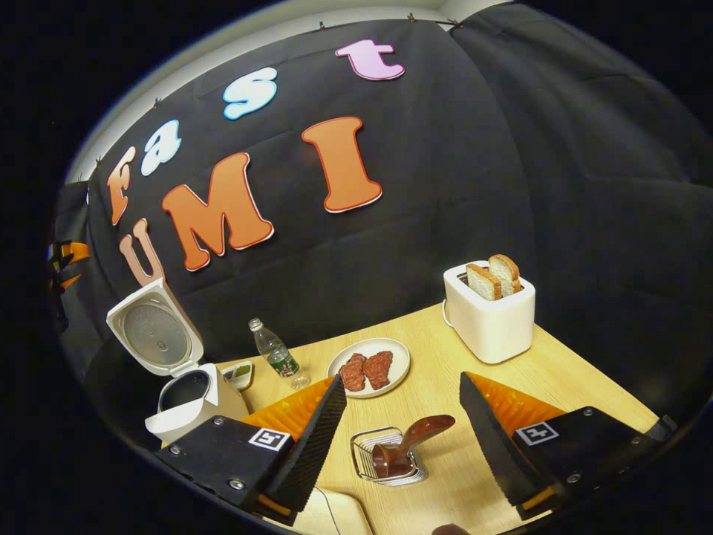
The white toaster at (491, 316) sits thirty-three centimetres from the camera.
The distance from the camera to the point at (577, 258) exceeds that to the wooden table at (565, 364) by twenty-one centimetres.
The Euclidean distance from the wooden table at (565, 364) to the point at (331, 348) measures fifty-nine centimetres.
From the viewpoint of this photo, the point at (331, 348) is sixty-five centimetres away.
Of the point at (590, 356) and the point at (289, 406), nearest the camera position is the point at (289, 406).
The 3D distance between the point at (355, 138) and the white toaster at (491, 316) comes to fifty-nine centimetres.
